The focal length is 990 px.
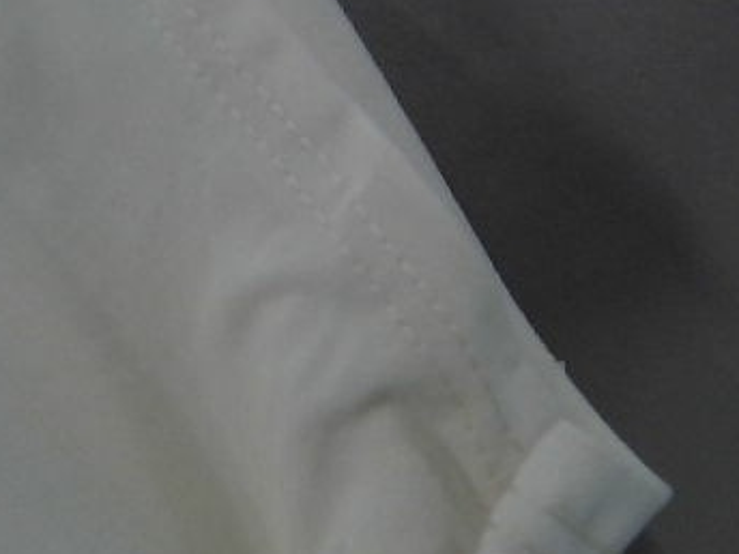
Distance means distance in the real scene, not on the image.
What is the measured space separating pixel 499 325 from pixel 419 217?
0.022 m

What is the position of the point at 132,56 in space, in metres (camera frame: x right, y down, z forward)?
(-0.045, -0.042, 0.183)

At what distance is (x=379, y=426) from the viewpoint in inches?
6.60

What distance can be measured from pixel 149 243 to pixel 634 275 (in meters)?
0.088

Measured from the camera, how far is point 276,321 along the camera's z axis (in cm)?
17.4

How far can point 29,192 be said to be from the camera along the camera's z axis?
0.185m

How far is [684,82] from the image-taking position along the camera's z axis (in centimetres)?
17.7

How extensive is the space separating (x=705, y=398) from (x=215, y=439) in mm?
87

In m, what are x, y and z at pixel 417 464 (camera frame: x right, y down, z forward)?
(0.008, 0.031, 0.167)

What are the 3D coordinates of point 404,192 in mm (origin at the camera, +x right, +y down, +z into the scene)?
(6, -15, 171)

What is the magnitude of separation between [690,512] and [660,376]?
25mm

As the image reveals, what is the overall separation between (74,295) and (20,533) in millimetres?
45

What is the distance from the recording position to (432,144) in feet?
0.590

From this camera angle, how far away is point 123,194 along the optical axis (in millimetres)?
183

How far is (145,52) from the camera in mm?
183

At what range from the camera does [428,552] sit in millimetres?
164

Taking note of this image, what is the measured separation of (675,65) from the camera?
0.177 m

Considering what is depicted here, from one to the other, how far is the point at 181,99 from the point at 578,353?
3.39 inches
